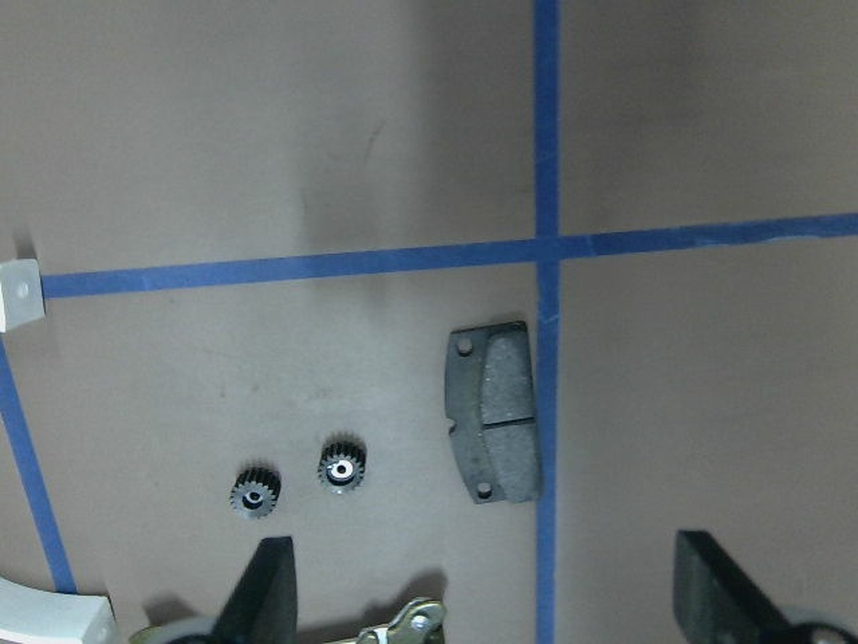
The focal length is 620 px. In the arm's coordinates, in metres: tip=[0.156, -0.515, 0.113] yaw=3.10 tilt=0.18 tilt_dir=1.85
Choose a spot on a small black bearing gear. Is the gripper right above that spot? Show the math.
Small black bearing gear: pixel (343, 456)
Where the gripper would land: (445, 374)
Error right in the image ≈ -0.048 m
Error up in the image ≈ -0.036 m
Image right, in the arm's axes = (cos(yaw), sin(yaw)) = (cos(3.10), sin(3.10)) = (-0.999, 0.042)
Image up, in the arm's axes = (-sin(yaw), cos(yaw)) = (-0.042, -0.999)
Move = error right · image right + error up · image up = -0.048 · (-0.999, 0.042) + (-0.036) · (-0.042, -0.999) = (0.049, 0.034) m
New position = tip + move = (0.156, -0.515) + (0.049, 0.034) = (0.205, -0.481) m
Distance to move = √(0.049² + 0.034²) = 0.060 m
Lined up (within 0.02 m)? 0.060 ≥ 0.02, so no
